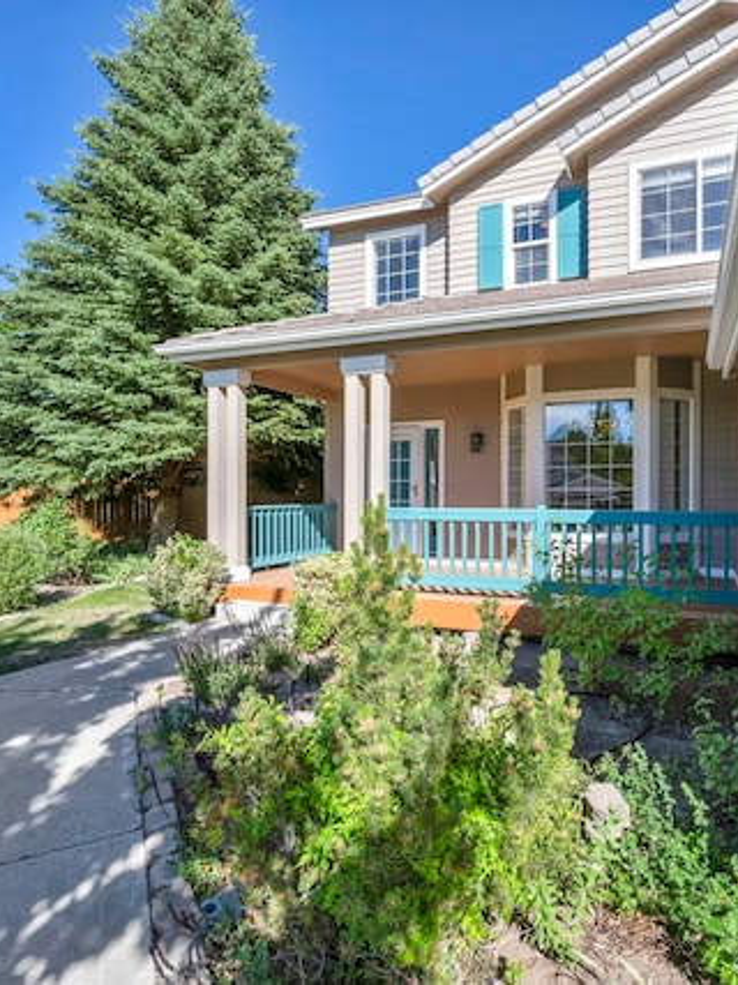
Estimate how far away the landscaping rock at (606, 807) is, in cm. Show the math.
Opposite edges: (606, 782), (606, 840)
True span ~ 25.7 cm
Span in the image = 840 - 782 = 58 px
Focal length ~ 610 px
Depth = focal length * true span / span in the image = 610 * 25.7 / 58 = 270.3 cm
